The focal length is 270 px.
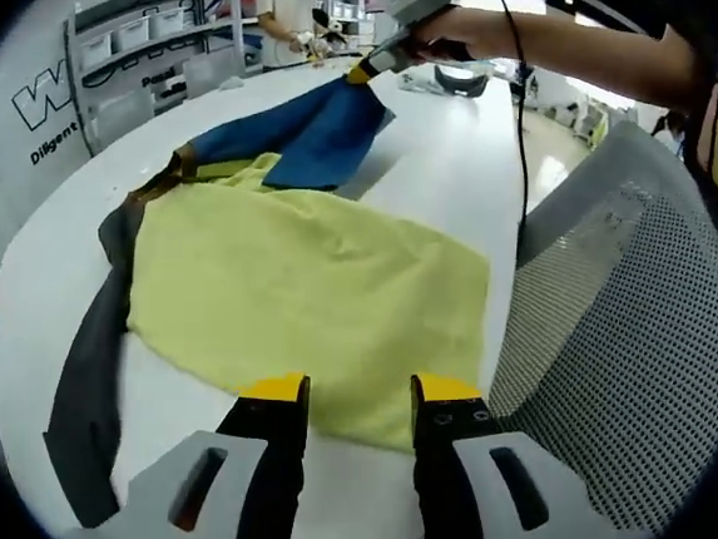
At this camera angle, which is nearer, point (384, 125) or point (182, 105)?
point (384, 125)

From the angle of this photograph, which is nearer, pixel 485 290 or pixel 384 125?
pixel 485 290

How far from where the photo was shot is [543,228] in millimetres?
220

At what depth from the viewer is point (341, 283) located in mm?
187

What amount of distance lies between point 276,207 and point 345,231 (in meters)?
0.070

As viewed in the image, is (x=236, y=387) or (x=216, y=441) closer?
(x=216, y=441)

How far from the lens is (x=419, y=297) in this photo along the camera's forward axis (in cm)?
18.1

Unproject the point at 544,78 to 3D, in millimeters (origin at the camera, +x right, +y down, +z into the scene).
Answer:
(3603, -3607, 3146)

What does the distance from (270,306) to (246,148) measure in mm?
216

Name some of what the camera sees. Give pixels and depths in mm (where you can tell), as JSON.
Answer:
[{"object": "person", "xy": [288, 3]}, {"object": "garment", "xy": [305, 291], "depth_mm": 183}, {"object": "blue sleeve", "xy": [311, 141], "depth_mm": 290}, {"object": "wide white table", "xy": [442, 161], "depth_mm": 319}, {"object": "dark grey sleeve", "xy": [85, 372]}]

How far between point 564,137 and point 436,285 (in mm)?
4913

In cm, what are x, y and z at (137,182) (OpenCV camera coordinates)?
(-37.9, -14.4, 31.8)

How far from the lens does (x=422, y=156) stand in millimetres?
327

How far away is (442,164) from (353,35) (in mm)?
4739

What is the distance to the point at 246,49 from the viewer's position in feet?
6.567

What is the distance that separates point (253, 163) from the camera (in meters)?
0.286

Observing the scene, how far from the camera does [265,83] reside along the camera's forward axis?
789 millimetres

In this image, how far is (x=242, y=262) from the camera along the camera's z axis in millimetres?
199
